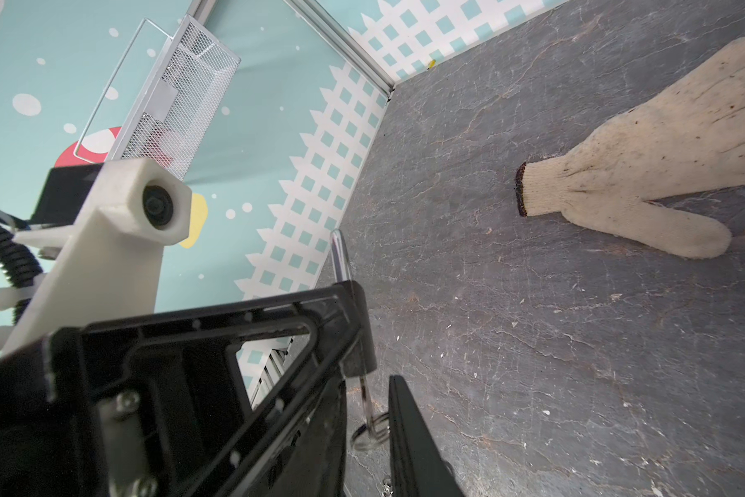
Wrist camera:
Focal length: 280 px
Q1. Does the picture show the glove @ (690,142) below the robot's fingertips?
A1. No.

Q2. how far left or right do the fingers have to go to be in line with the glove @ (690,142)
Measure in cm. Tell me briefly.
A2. To be in line with the glove @ (690,142), the fingertips should slide 27.5 cm right.

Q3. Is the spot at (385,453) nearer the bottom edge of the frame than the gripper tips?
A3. Yes.

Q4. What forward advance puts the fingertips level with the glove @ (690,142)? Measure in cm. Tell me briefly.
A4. Along the tool axis, the glove @ (690,142) sits beyond the tool tip by 17.9 cm.

